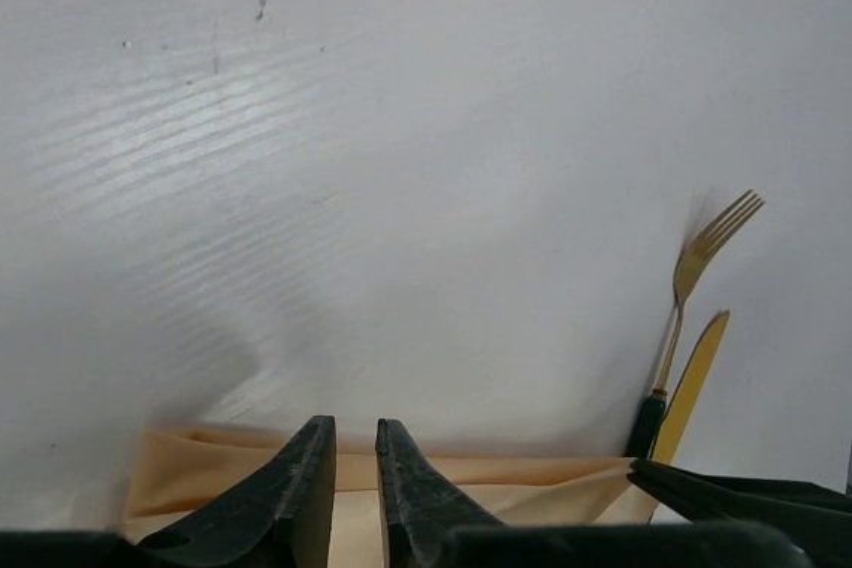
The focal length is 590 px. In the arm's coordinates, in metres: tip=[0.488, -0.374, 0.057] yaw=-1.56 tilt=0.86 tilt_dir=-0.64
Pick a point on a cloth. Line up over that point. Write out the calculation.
Cloth: pixel (186, 467)
Going straight down, the gripper lands at: (286, 391)
Gap right in the image ~ -0.034 m
Gap up in the image ~ -0.015 m
Image right, in the arm's axes = (cos(yaw), sin(yaw)) = (cos(-1.56), sin(-1.56)) = (0.011, -1.000)
Image up, in the arm's axes = (-sin(yaw), cos(yaw)) = (1.000, 0.011)
Move = gap right * image right + gap up * image up = -0.034 * (0.011, -1.000) + (-0.015) * (1.000, 0.011) = (-0.015, 0.034) m
Goal = tip + move = (0.488, -0.374) + (-0.015, 0.034) = (0.473, -0.340) m
Length of the move = sqrt((-0.015)**2 + 0.034**2) = 0.037 m
Already lined up (within 0.02 m)? 0.037 >= 0.02, so no
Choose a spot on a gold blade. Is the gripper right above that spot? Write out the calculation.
Gold blade: pixel (697, 368)
Going straight down, the gripper lands at: (286, 391)
Gap right in the image ~ 0.250 m
Gap up in the image ~ -0.032 m (measured parallel to the ground, though from here the point appears above the landing spot)
Image right, in the arm's axes = (cos(yaw), sin(yaw)) = (cos(-1.56), sin(-1.56)) = (0.011, -1.000)
Image up, in the arm's axes = (-sin(yaw), cos(yaw)) = (1.000, 0.011)
Move = gap right * image right + gap up * image up = 0.250 * (0.011, -1.000) + (-0.032) * (1.000, 0.011) = (-0.029, -0.250) m
Goal = tip + move = (0.488, -0.374) + (-0.029, -0.250) = (0.459, -0.624) m
Length of the move = sqrt((-0.029)**2 + (-0.250)**2) = 0.252 m
Lined up (within 0.02 m)? 0.252 >= 0.02, so no
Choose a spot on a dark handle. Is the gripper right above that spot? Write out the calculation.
Dark handle: pixel (650, 413)
Going straight down, the gripper lands at: (286, 391)
Gap right in the image ~ 0.203 m
Gap up in the image ~ -0.047 m
Image right, in the arm's axes = (cos(yaw), sin(yaw)) = (cos(-1.56), sin(-1.56)) = (0.011, -1.000)
Image up, in the arm's axes = (-sin(yaw), cos(yaw)) = (1.000, 0.011)
Move = gap right * image right + gap up * image up = 0.203 * (0.011, -1.000) + (-0.047) * (1.000, 0.011) = (-0.045, -0.204) m
Goal = tip + move = (0.488, -0.374) + (-0.045, -0.204) = (0.443, -0.578) m
Length of the move = sqrt((-0.045)**2 + (-0.204)**2) = 0.209 m
Lined up (within 0.02 m)? 0.209 >= 0.02, so no
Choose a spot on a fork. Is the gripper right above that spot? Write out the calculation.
Fork: pixel (718, 233)
Going straight down, the gripper lands at: (286, 391)
Gap right in the image ~ 0.239 m
Gap up in the image ~ 0.042 m
Image right, in the arm's axes = (cos(yaw), sin(yaw)) = (cos(-1.56), sin(-1.56)) = (0.011, -1.000)
Image up, in the arm's axes = (-sin(yaw), cos(yaw)) = (1.000, 0.011)
Move = gap right * image right + gap up * image up = 0.239 * (0.011, -1.000) + 0.042 * (1.000, 0.011) = (0.045, -0.239) m
Goal = tip + move = (0.488, -0.374) + (0.045, -0.239) = (0.533, -0.613) m
Length of the move = sqrt(0.045**2 + (-0.239)**2) = 0.243 m
Lined up (within 0.02 m)? 0.243 >= 0.02, so no
